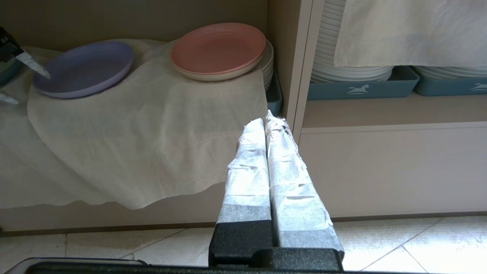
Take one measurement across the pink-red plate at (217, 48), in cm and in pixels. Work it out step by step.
Physical span ≈ 19.0 cm
Opposite edges: (171, 53), (265, 44)
Span in the image = √((265 − 171)² + (53 − 44)²) = 94 px
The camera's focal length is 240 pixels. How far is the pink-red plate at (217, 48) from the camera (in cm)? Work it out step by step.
Depth = focal length × physical span ÷ span in the image = 240 × 19.0 ÷ 94 = 48.5 cm
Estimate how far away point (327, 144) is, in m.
0.487
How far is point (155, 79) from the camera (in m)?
0.467
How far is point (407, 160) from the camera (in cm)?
53.8
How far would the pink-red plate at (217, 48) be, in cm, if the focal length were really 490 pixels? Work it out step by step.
Depth = focal length × physical span ÷ span in the image = 490 × 19.0 ÷ 94 = 99.0 cm
